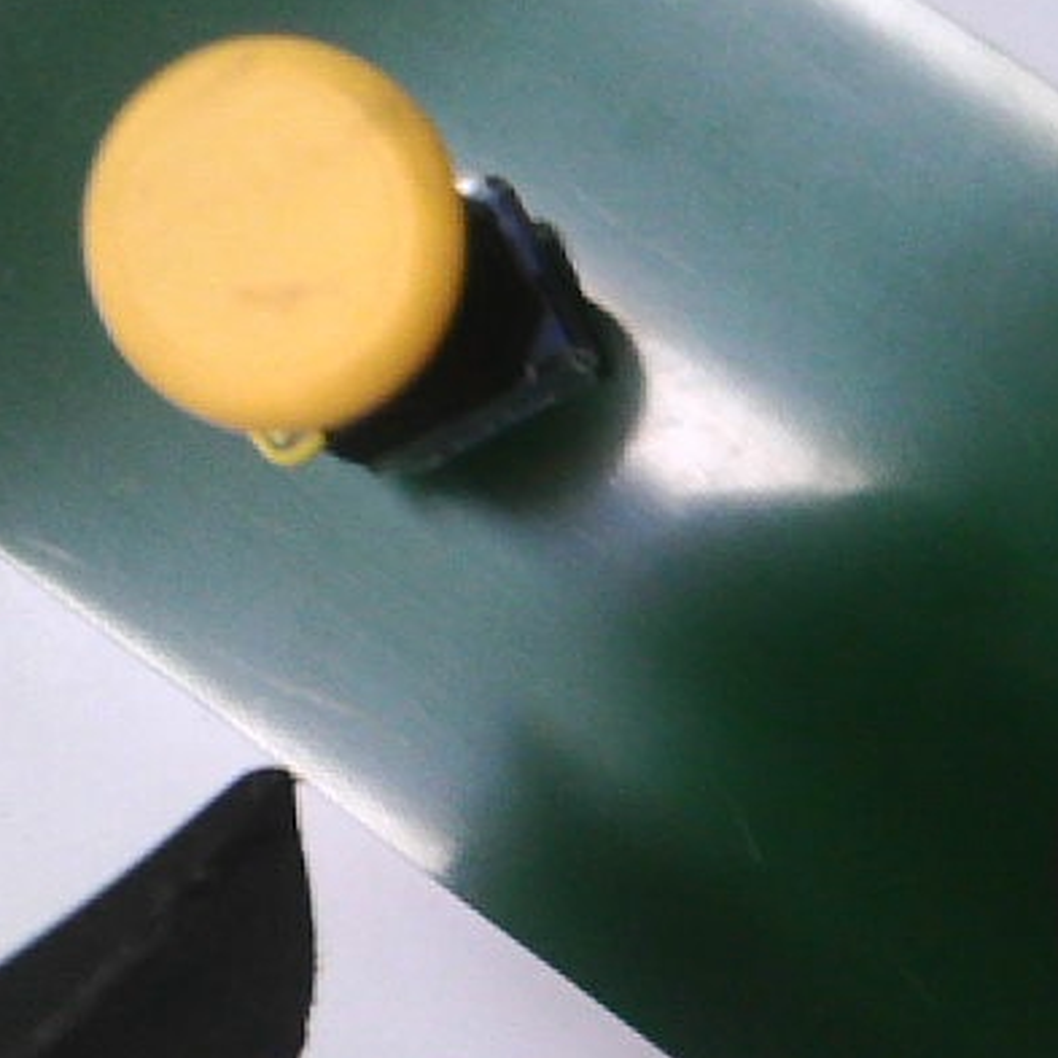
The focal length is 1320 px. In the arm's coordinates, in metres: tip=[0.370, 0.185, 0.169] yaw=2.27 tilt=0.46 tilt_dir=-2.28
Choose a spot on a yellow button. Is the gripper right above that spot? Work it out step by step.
Yellow button: at (273, 205)
Going straight down, the gripper lands at: (748, 765)
Gap right in the image ≈ -0.031 m
Gap up in the image ≈ 0.053 m
Image right, in the arm's axes = (cos(yaw), sin(yaw)) = (cos(2.27), sin(2.27)) = (-0.644, 0.765)
Image up, in the arm's axes = (-sin(yaw), cos(yaw)) = (-0.765, -0.644)
Move = gap right × image right + gap up × image up = -0.031 × (-0.644, 0.765) + 0.053 × (-0.765, -0.644) = (-0.021, -0.058) m
Goal = tip + move = (0.370, 0.185) + (-0.021, -0.058) = (0.349, 0.127) m
Distance to move = √((-0.021)² + (-0.058)²) = 0.062 m
Lined up (within 0.02 m)? 0.062 ≥ 0.02, so no
